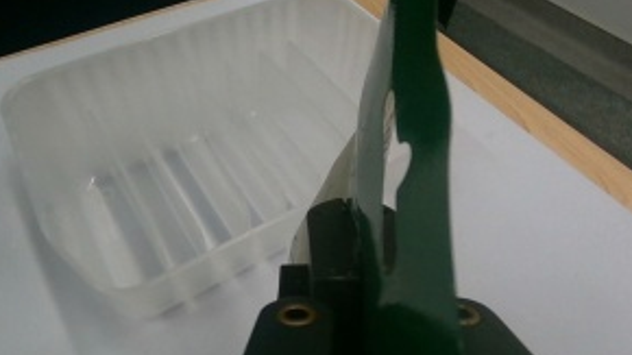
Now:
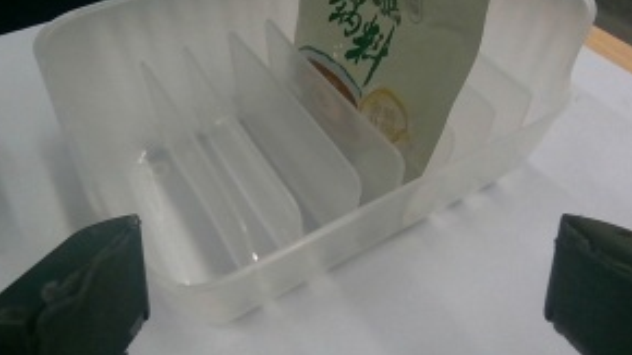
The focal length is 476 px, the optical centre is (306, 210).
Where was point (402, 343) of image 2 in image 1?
hidden
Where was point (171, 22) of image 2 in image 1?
[112, 78]
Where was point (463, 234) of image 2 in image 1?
hidden
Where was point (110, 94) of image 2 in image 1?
[63, 135]
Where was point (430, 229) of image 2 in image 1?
hidden
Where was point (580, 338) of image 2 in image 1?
on the gripper
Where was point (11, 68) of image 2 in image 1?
out of view
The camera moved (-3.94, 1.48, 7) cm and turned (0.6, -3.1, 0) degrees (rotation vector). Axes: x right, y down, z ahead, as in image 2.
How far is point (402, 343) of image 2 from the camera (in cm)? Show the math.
Same point in image 1: hidden, so can't triangulate
Depth by eye ≈ 21.5 cm
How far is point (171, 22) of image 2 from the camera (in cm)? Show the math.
Same point in image 1: (112, 78)
Lens distortion: small
Corrected for the turn = (112, 78) rotated by (-0.6, 3.1, 0) degrees = (142, 86)
Shift in y = 86 − 22 = 64 px
Pixels from centre = 86 − 210 = -124 px
Depth = (focal length × move down − pixels from centre × move ahead) / shift = (476 × 1.48 − (-124) × 7) / 64 = (704.48 − (-868)) / 64 = 1572.48 / 64 = 24.6 cm
